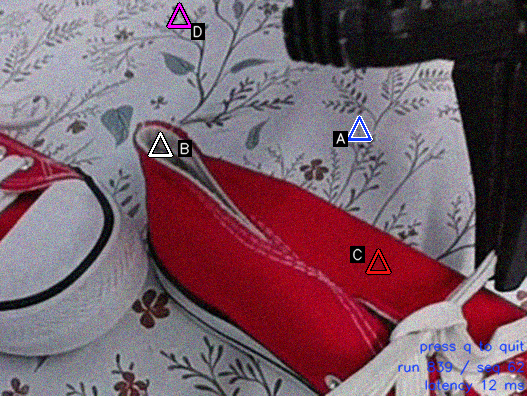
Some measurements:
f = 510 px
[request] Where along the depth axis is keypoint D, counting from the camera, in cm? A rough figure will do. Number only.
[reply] 35
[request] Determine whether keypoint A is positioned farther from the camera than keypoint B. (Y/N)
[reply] Y
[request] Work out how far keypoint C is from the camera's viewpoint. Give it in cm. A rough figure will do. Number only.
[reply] 18
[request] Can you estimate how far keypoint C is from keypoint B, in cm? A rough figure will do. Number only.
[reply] 9
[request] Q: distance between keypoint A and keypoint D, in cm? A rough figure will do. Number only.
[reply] 17
